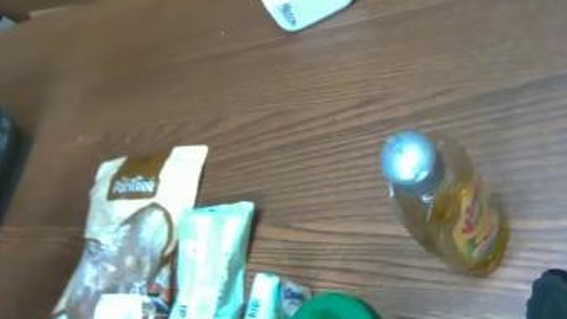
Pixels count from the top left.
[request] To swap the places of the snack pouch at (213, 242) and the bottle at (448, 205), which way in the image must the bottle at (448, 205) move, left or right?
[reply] Left
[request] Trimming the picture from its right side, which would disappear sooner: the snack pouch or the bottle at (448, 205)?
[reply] The bottle
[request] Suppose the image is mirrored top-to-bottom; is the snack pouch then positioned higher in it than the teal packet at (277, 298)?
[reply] No
